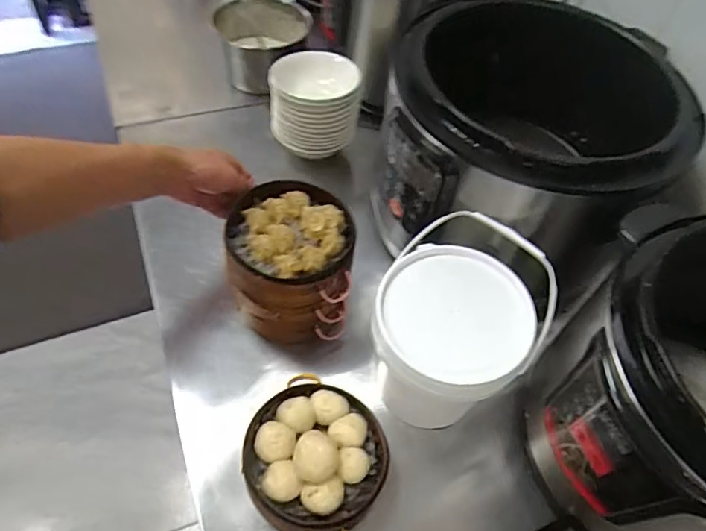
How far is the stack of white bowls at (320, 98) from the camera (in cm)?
90.7
